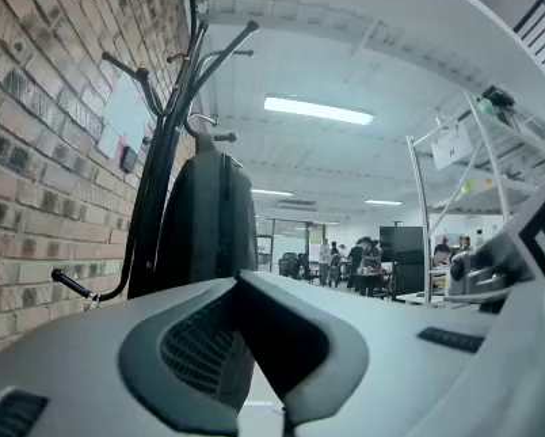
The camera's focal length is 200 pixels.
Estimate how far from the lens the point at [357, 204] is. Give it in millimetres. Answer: 3978 mm
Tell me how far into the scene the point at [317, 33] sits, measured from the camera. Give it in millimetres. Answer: 1222 mm
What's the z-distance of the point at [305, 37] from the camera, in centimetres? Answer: 128.4 cm
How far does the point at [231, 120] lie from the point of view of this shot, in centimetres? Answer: 246.2 cm
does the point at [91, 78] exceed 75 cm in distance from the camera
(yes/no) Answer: No
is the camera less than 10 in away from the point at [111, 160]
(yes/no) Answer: No
